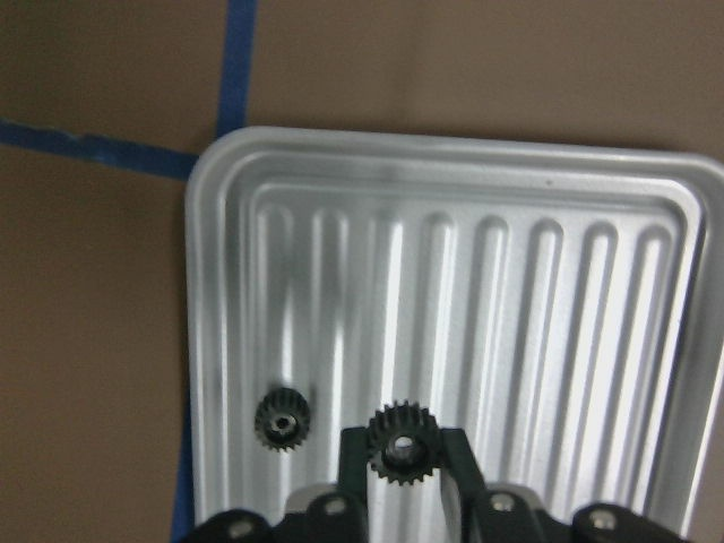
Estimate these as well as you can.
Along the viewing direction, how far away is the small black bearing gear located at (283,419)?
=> Approx. 204 millimetres
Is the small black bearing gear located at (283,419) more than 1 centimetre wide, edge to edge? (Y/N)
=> Y
